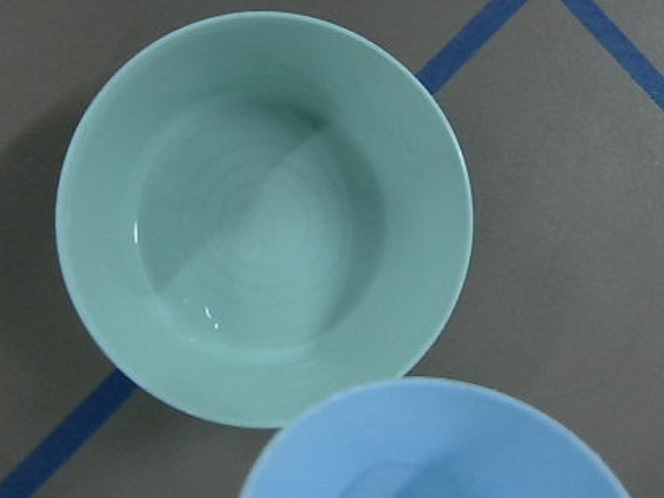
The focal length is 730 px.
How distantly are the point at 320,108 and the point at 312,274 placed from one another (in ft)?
0.188

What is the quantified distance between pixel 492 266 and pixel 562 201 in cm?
3.7

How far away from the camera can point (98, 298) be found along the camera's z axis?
214 millimetres

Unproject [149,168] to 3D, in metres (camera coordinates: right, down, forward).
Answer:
(-0.060, -0.027, 0.242)

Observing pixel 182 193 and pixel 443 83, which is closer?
pixel 182 193

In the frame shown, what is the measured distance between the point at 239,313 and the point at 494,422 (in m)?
0.113

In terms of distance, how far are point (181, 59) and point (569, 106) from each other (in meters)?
0.148

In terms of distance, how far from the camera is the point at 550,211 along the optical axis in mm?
273

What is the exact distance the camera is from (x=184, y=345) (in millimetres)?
242

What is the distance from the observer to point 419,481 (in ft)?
0.557

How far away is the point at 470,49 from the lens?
271mm

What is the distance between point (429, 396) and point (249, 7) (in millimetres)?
163

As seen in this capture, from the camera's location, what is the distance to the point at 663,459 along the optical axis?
0.277 meters

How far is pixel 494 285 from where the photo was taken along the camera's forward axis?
26.9 cm

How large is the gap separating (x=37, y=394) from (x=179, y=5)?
0.459 ft

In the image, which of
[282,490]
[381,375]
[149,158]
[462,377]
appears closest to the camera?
[282,490]

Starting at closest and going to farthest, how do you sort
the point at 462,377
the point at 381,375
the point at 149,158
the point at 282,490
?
1. the point at 282,490
2. the point at 381,375
3. the point at 149,158
4. the point at 462,377

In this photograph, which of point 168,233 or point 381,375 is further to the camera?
point 168,233

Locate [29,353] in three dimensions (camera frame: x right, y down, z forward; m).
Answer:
(-0.099, 0.034, 0.243)

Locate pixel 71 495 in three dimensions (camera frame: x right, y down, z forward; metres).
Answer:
(-0.085, 0.080, 0.243)

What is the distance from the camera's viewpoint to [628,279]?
0.278 metres

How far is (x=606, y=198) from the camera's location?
277 mm

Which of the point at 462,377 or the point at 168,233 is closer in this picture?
the point at 168,233
